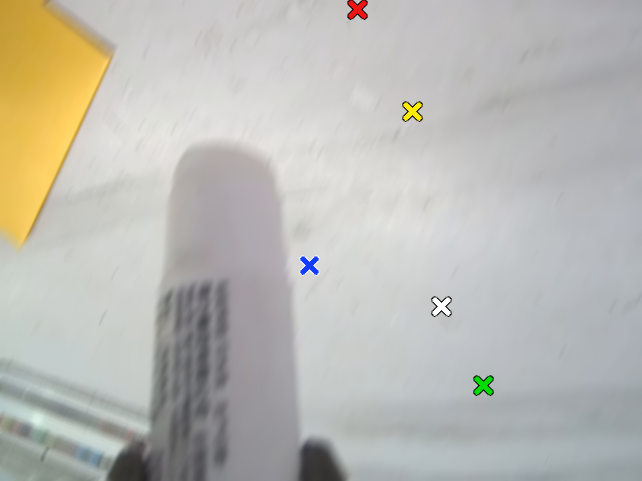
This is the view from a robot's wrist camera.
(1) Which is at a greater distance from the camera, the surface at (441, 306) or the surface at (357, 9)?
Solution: the surface at (441, 306)
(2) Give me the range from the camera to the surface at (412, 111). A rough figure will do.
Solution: around 19 centimeters
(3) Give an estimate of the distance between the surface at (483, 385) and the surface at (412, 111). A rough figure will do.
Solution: around 11 centimeters
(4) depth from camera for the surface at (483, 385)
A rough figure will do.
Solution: around 24 centimeters
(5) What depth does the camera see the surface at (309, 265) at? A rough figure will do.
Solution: around 23 centimeters
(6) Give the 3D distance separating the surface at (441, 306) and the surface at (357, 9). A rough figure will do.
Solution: around 11 centimeters
